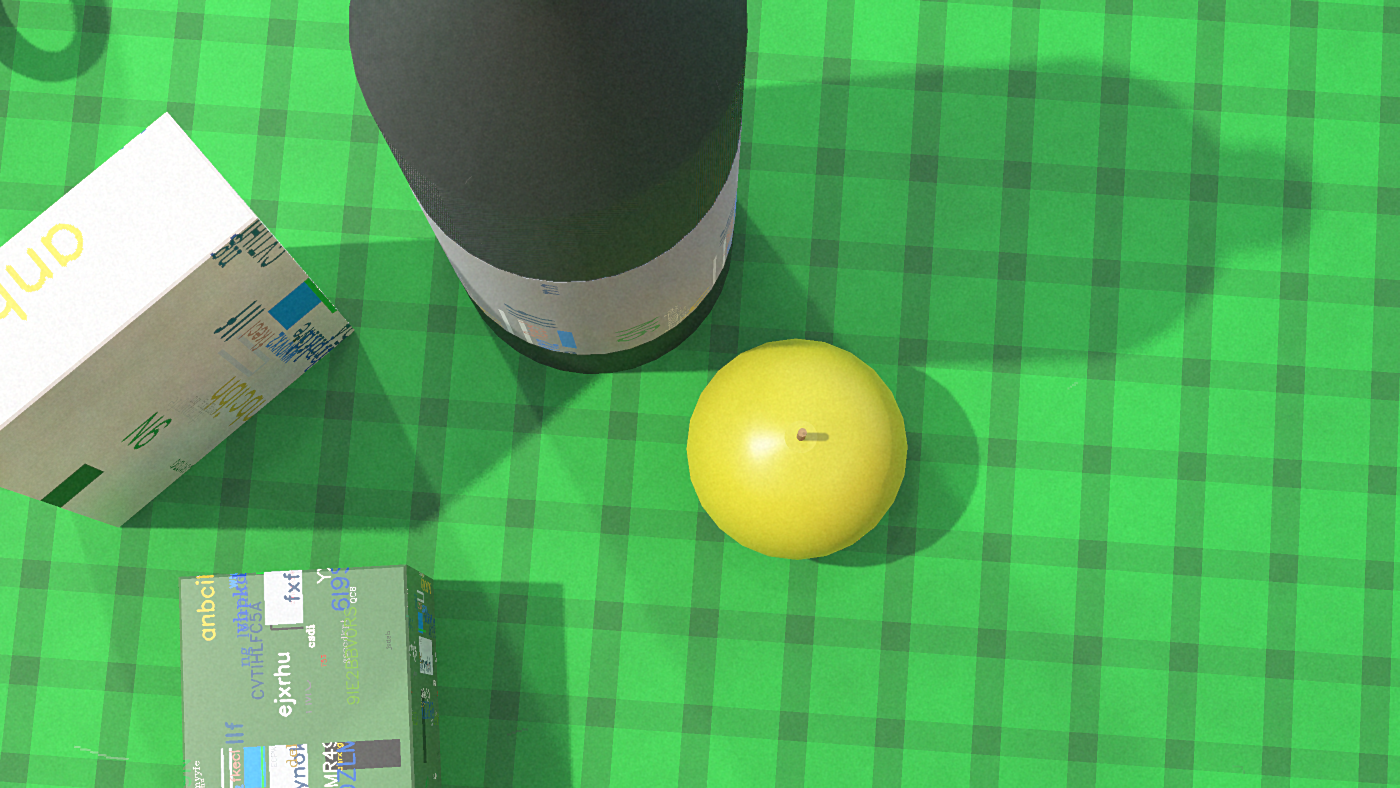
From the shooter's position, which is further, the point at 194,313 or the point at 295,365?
the point at 295,365

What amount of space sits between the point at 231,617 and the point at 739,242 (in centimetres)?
20.1

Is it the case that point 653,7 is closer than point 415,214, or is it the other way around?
point 653,7

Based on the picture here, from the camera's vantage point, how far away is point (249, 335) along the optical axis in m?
0.66

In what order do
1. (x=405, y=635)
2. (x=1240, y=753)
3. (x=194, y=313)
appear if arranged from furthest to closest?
1. (x=1240, y=753)
2. (x=405, y=635)
3. (x=194, y=313)

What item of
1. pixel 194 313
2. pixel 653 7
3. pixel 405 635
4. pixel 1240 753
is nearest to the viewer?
pixel 653 7

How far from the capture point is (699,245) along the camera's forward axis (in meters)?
0.62

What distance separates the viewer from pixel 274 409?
0.74m

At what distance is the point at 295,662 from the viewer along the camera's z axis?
661 mm

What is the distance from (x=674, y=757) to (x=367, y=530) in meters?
0.12

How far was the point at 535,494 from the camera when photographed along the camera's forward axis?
29.07 inches

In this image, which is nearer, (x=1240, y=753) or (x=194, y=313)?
(x=194, y=313)

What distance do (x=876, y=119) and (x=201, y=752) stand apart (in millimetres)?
288

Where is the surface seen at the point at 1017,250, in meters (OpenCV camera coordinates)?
(0.101, -0.046, 0.749)

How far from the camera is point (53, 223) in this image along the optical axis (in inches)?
22.81

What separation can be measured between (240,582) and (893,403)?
7.74 inches

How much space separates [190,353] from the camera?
2.084 feet

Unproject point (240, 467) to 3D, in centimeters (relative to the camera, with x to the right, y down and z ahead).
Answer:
(-14.4, 2.3, 73.9)

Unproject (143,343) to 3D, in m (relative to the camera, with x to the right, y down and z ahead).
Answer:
(-0.141, -0.013, 0.598)

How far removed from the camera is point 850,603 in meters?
0.73

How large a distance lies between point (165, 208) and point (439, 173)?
4.00 inches

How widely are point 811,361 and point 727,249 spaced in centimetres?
4.2

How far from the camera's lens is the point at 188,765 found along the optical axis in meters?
0.66
